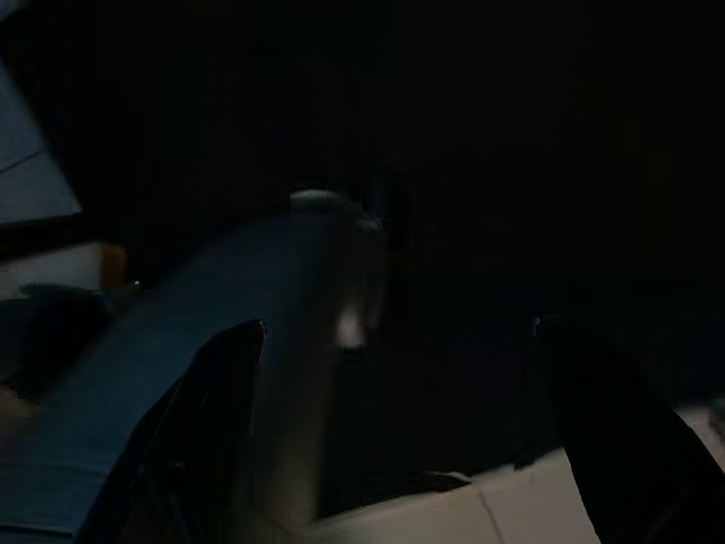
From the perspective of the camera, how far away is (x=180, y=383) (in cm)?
8.5

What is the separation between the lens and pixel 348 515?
32.32 inches

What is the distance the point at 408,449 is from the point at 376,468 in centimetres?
6.8

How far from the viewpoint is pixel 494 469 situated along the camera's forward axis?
0.778 m

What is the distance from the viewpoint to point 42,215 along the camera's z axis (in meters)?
0.716

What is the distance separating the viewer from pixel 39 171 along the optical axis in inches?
28.07

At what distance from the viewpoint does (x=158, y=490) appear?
0.213 feet

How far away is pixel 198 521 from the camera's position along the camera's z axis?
6.8 cm

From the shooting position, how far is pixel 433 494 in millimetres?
799

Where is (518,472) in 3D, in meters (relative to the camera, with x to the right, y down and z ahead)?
(0.266, 0.350, 0.771)

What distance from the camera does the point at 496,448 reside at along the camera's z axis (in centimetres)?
77.4

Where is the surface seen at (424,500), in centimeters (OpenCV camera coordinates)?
(11.1, 41.3, 80.2)

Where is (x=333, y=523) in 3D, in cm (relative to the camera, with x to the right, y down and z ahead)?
(-5.0, 46.5, 82.2)

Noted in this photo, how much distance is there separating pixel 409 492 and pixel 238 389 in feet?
2.666
